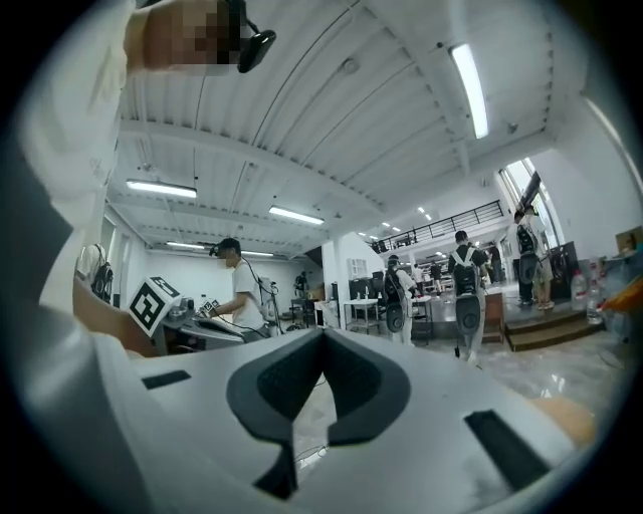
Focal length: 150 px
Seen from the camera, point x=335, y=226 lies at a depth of 4.52 metres.
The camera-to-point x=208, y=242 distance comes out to 4.41 metres.
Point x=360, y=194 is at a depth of 2.92 metres.
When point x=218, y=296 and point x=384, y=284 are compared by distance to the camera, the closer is point x=384, y=284.
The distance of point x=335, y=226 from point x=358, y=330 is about 2.92 metres.
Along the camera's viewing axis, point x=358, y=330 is 3.29 metres out.
